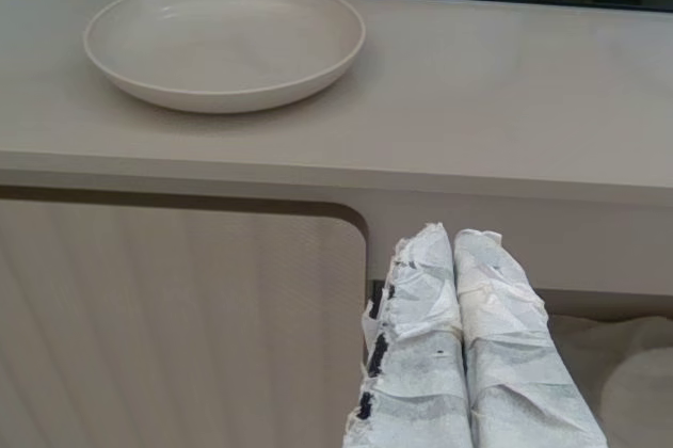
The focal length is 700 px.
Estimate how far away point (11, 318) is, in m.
0.523
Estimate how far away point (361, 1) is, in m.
0.605
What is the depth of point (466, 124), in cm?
47.3
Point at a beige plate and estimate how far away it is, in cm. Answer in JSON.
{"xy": [214, 45], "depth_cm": 52.8}
